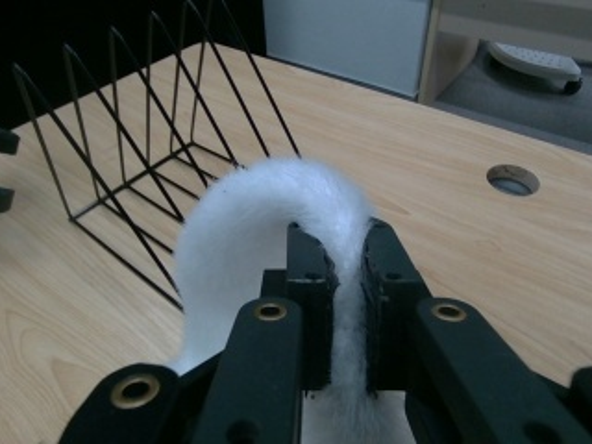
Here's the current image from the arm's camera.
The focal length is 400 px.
### I'd like the distance from the camera to the spot at pixel (515, 291).
a) 551 millimetres
b) 987 millimetres
c) 171 millimetres
d) 307 millimetres
d

### Am I right that the spot at pixel (393, 302) is closer to the camera than the spot at pixel (50, 383), or not?
a) Yes
b) No
a

### whats closer to the camera the spot at pixel (317, 152) or the spot at pixel (80, 382)
a) the spot at pixel (317, 152)
b) the spot at pixel (80, 382)
b

